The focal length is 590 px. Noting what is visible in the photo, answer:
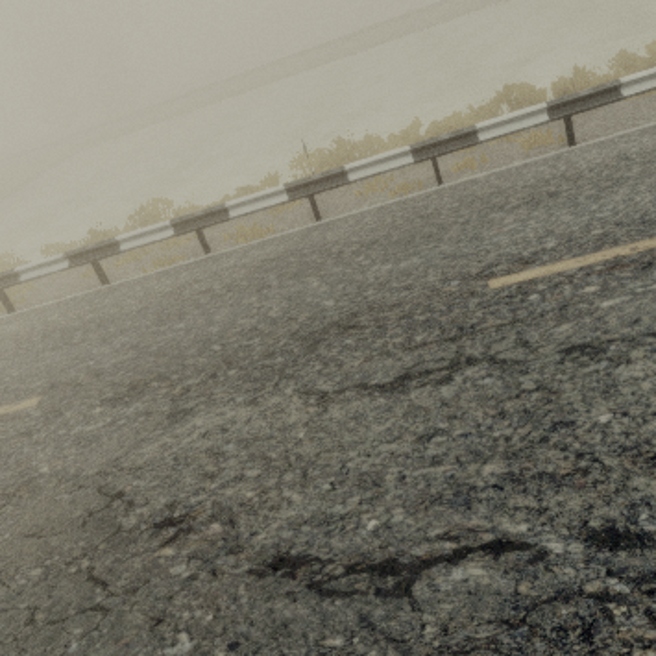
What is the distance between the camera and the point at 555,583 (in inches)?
132

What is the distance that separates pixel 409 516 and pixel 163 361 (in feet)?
12.1

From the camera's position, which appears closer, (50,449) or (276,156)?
(50,449)

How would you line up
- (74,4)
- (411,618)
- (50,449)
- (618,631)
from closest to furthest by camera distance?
(618,631), (411,618), (50,449), (74,4)

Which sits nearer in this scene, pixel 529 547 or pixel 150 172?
pixel 529 547

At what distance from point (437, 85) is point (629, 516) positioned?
745 inches

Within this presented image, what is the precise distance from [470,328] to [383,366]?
852mm

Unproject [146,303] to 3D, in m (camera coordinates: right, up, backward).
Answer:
(-2.65, 0.38, -8.47)

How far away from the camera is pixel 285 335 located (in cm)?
629

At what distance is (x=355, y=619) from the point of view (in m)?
3.51

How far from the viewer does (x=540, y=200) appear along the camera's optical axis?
23.7 feet

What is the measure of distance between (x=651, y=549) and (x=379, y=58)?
3460cm

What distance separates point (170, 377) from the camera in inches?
248

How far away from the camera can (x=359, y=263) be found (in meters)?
7.29

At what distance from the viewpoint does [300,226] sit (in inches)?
392

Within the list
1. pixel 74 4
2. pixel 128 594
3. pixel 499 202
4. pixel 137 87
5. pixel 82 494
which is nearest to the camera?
pixel 128 594

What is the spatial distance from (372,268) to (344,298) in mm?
668

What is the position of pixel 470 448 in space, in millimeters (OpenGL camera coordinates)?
(958, -793, -4242)

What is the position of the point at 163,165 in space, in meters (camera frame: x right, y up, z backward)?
(-6.92, 6.87, -23.76)

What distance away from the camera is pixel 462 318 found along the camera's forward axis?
18.1 feet

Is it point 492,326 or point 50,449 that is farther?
point 50,449

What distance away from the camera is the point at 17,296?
1187 cm
